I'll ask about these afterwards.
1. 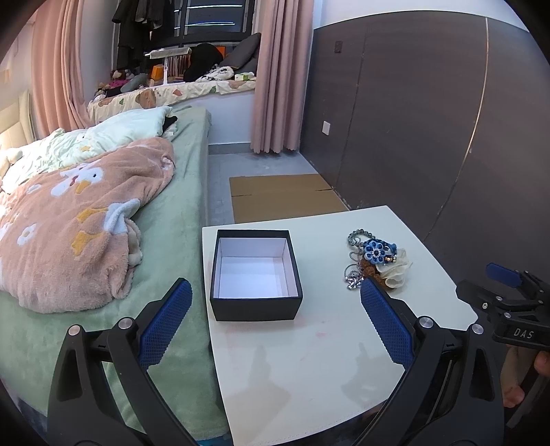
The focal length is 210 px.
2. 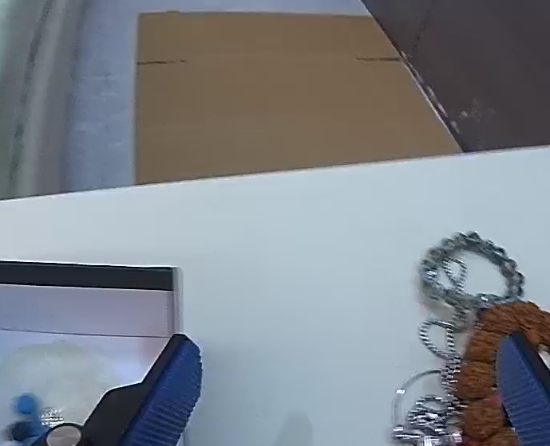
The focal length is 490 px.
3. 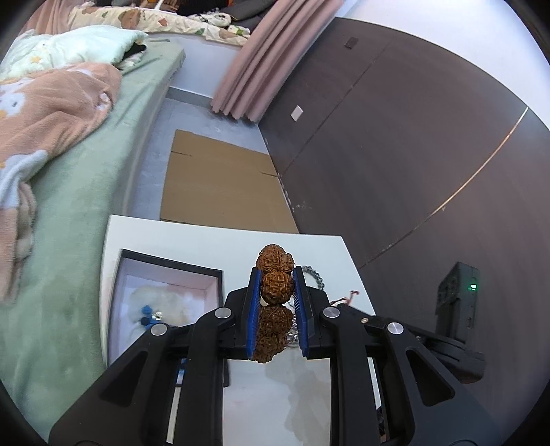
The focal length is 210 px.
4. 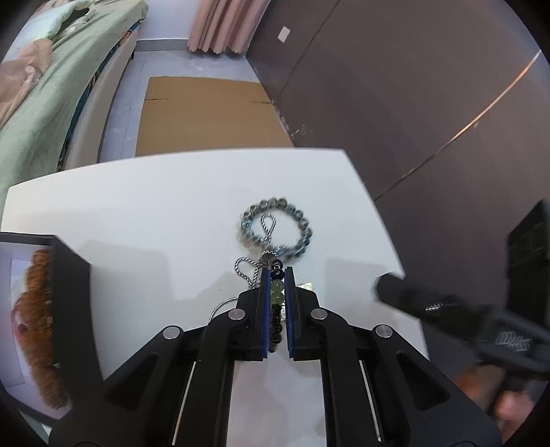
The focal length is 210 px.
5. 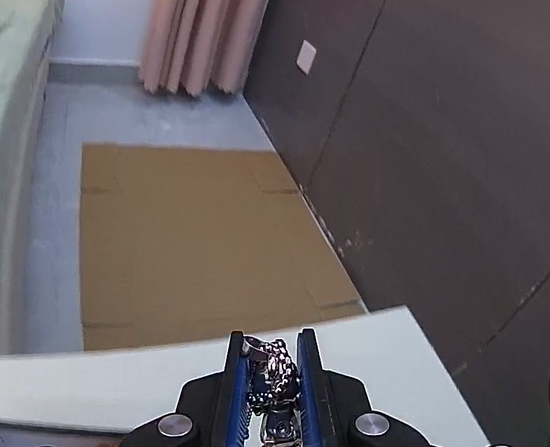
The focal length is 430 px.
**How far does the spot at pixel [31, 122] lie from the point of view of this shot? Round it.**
about 92 centimetres

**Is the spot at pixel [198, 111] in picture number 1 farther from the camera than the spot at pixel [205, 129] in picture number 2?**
yes

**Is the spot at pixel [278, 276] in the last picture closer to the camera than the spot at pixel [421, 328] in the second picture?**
no

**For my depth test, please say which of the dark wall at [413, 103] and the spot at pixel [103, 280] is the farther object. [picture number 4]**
the dark wall at [413, 103]

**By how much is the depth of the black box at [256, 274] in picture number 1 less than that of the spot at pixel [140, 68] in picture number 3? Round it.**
19 centimetres

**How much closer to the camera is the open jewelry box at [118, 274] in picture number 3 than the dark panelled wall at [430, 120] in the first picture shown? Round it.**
45 centimetres

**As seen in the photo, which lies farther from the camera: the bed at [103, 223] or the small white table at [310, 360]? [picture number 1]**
the bed

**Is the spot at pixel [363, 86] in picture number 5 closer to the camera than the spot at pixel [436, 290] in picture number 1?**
no

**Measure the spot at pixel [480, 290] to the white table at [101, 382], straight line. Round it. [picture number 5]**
about 72 centimetres

